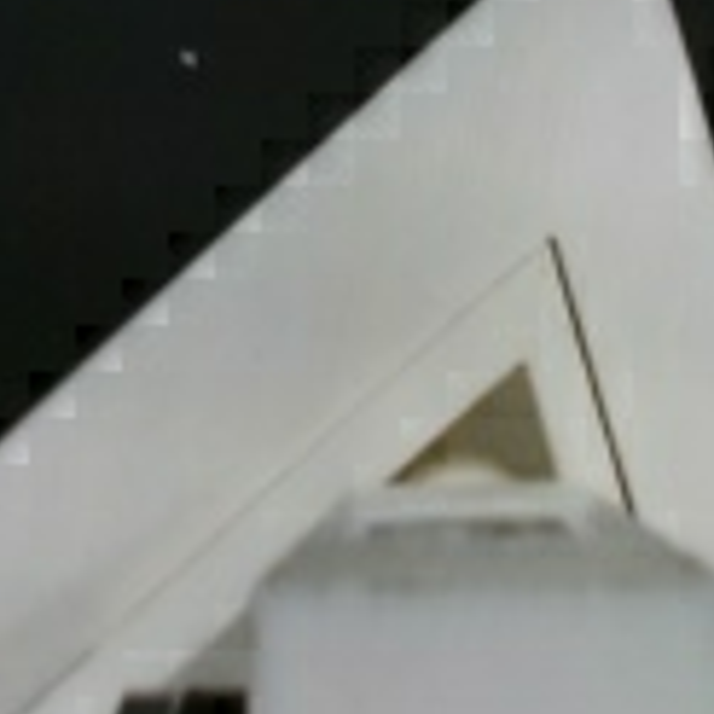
more remote of pixel (635,89) and pixel (113,31): pixel (113,31)
closest between pixel (182,258) and pixel (269,409): pixel (269,409)
depth to pixel (101,455) (cm): 13
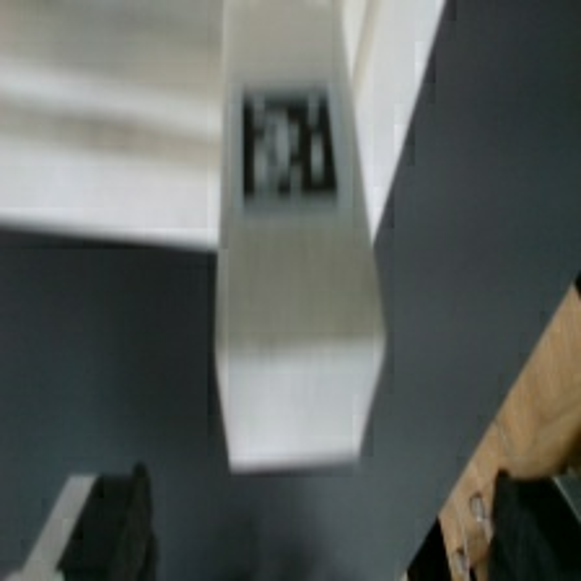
more remote of pixel (468,452) and pixel (84,291): pixel (468,452)
closest between pixel (437,221) and pixel (211,460): pixel (437,221)
depth to pixel (128,136) (cm): 14
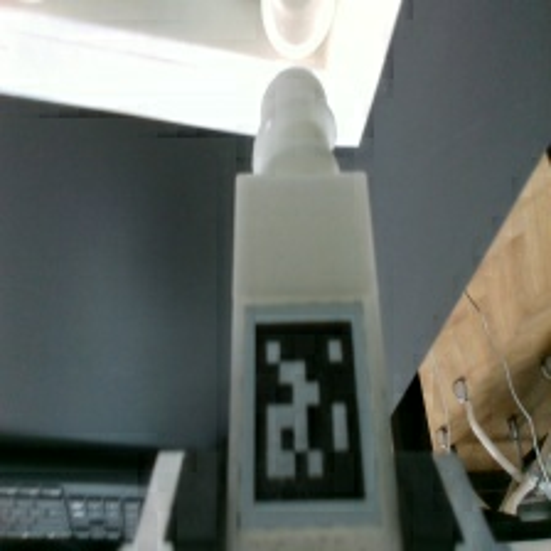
more remote of pixel (121,222) and pixel (527,362): pixel (527,362)
closest between pixel (269,65) and pixel (532,124): pixel (269,65)
depth to pixel (166,399) (cm): 40
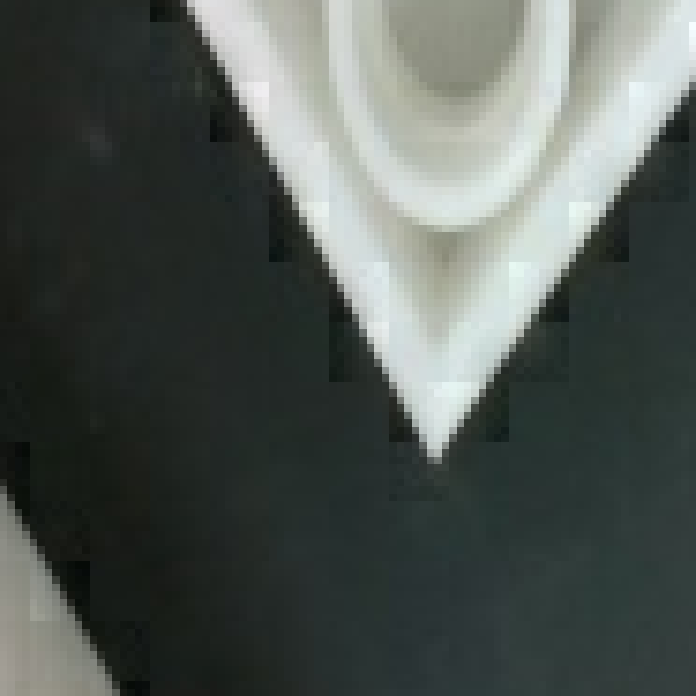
more remote of pixel (303,198) and pixel (557,415): pixel (557,415)
closest between pixel (348,168) and pixel (138,303): pixel (348,168)
depth to pixel (333,565) (cm): 20
